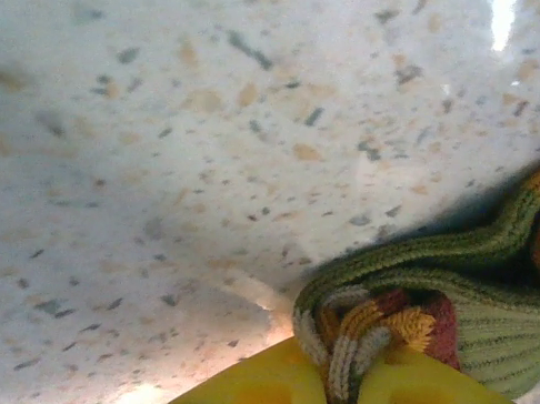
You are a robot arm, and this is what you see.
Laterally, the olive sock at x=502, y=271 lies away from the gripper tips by 3.4 centimetres to the right.
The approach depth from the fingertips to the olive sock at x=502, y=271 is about 0.7 centimetres.
